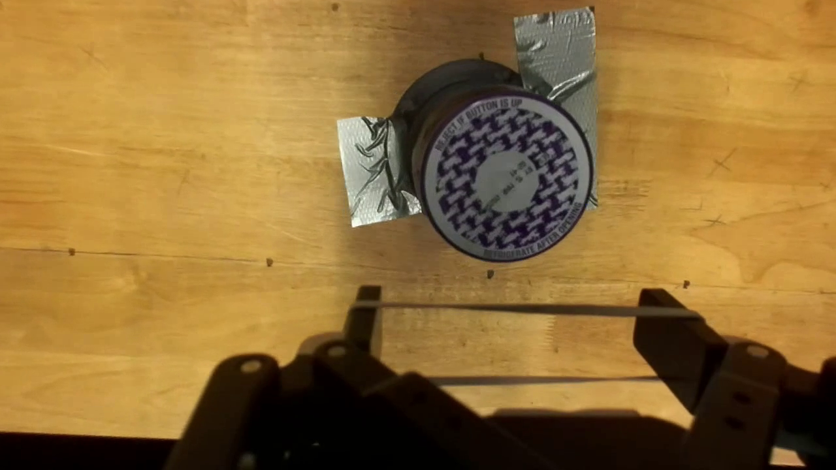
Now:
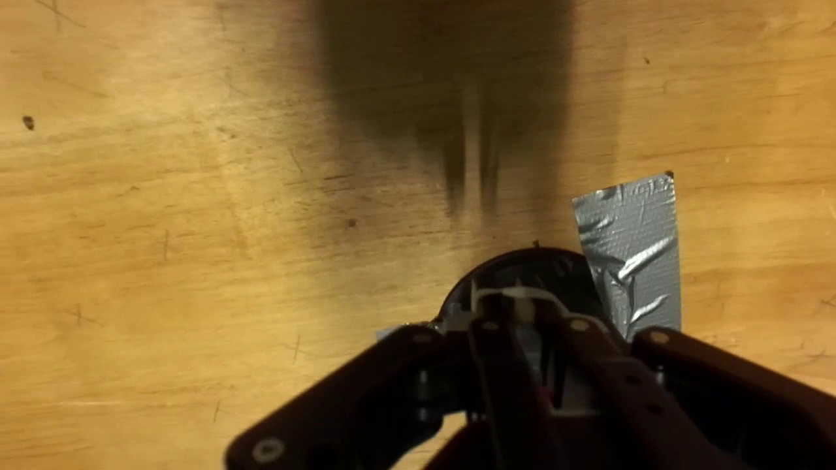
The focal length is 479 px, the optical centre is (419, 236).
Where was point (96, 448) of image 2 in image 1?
[65, 205]
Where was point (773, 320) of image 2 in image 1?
[674, 175]
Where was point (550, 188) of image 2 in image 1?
[497, 4]
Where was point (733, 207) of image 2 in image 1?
[641, 51]
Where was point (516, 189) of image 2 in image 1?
[470, 0]
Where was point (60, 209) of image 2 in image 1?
out of view
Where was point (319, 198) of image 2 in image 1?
out of view
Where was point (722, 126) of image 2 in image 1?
out of view
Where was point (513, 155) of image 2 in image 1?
out of view
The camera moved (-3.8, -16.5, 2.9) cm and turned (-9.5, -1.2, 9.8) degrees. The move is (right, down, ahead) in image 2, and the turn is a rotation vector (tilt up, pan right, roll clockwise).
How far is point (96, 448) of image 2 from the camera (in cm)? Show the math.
Match in image 1: (65, 205)
Lens distortion: small
Without the rotation = (65, 205) rotated by (9.5, 1.2, -9.8) degrees = (69, 186)
Disparity in y = 186 − 448 = -262 px
Pixels from centre = 186 − 236 = -50 px
Depth = (focal length × move down − pixels from centre × move ahead) ÷ disparity = (479 × (-16.5) − (-50) × 2.9) ÷ (-262) = (-7903.5 − (-145)) ÷ (-262) = -7758.5 ÷ (-262) = 29.6 cm
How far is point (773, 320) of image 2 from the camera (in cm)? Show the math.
Match in image 1: (674, 175)
Lens distortion: small
Without the rotation = (674, 175) rotated by (9.5, 1.2, -9.8) degrees = (677, 44)
Disparity in y = 44 − 320 = -276 px
Pixels from centre = 44 − 236 = -192 px
Depth = (focal length × move down − pixels from centre × move ahead) ÷ disparity = (479 × (-16.5) − (-192) × 2.9) ÷ (-276) = (-7903.5 − (-556.8)) ÷ (-276) = -7346.7 ÷ (-276) = 26.6 cm
